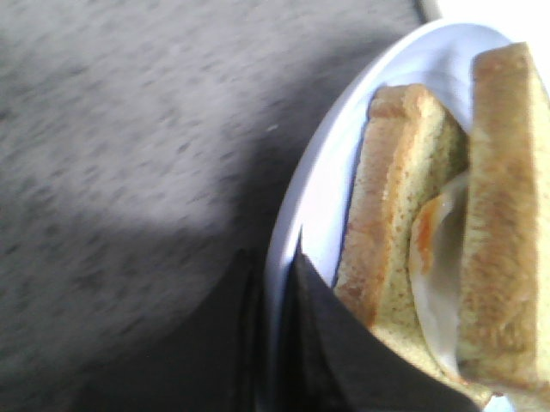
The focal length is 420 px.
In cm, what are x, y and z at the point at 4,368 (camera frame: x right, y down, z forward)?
(-6.7, 4.5, 10.5)

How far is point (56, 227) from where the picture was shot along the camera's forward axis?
113 millimetres

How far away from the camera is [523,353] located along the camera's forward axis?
11.2 cm

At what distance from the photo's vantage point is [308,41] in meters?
0.179

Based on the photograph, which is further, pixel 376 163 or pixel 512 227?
pixel 376 163

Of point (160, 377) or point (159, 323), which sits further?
point (159, 323)

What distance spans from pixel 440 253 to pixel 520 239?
0.098 ft

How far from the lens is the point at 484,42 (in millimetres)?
176

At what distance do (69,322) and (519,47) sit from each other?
168 millimetres

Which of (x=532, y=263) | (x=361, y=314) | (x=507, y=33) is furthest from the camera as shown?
(x=507, y=33)

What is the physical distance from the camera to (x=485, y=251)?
0.425ft

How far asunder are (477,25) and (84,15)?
0.451 ft

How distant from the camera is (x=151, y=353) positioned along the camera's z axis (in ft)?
0.224

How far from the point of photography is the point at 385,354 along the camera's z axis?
0.072 metres

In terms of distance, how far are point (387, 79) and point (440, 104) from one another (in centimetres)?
2.2

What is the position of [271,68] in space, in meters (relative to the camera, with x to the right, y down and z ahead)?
(-0.002, -0.046, 0.165)

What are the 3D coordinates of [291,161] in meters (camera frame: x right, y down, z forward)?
(0.006, -0.010, 0.170)

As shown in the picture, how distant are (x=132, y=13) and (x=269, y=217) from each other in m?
0.083

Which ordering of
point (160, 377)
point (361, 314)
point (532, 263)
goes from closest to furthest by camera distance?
point (160, 377)
point (532, 263)
point (361, 314)

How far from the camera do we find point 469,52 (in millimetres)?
180

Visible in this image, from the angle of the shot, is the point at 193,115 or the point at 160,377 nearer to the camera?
the point at 160,377

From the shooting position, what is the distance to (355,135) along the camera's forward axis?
0.517ft

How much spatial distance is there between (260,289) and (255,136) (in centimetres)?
6.6
